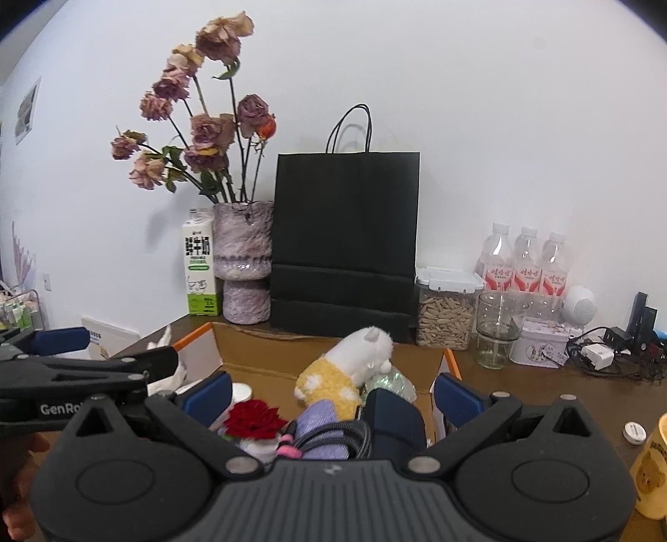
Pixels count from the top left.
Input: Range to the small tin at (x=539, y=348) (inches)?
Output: 17.3 in
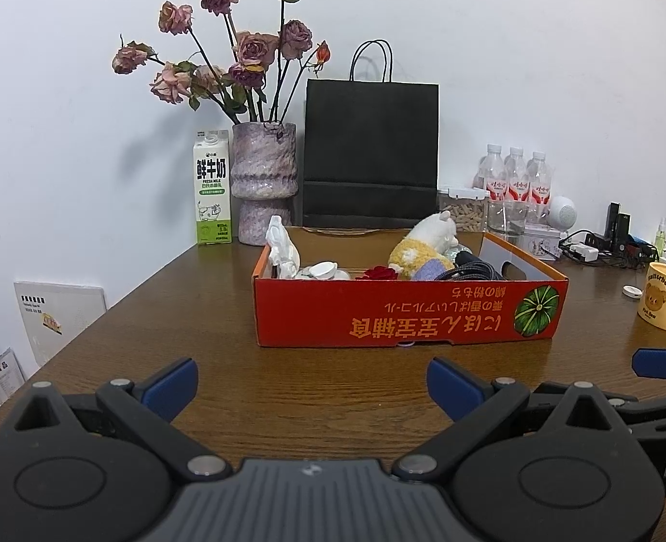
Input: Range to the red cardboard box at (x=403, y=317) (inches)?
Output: 12.9 in
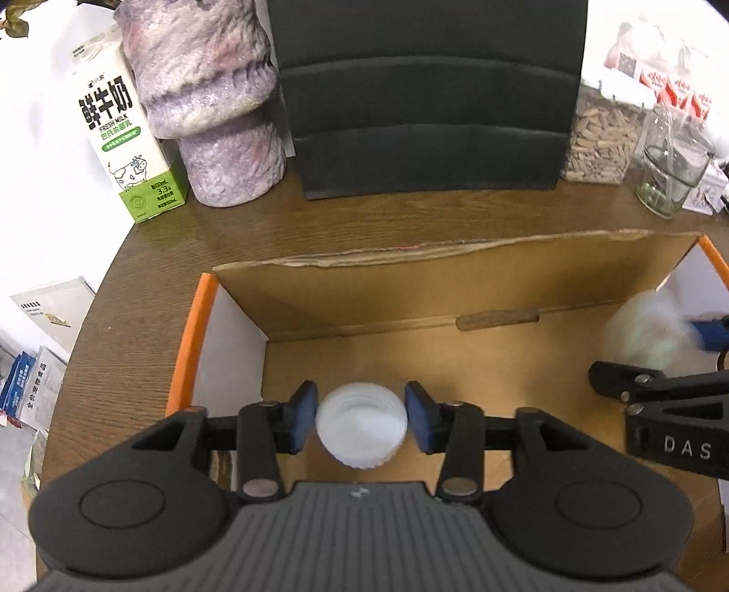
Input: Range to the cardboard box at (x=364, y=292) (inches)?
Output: 7.4 in
